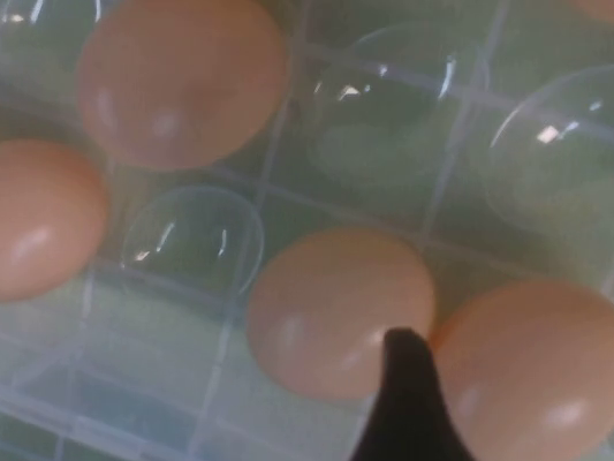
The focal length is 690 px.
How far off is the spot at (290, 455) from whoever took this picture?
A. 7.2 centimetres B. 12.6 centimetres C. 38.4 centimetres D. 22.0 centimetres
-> D.
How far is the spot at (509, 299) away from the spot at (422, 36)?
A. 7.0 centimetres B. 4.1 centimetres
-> A.
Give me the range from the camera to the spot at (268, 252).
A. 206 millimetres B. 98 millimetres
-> A.
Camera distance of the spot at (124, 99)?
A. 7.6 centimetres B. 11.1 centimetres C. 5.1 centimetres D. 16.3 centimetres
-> D.
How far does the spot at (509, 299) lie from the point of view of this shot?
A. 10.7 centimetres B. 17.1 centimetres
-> B.
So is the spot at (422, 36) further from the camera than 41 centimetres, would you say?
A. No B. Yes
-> A.
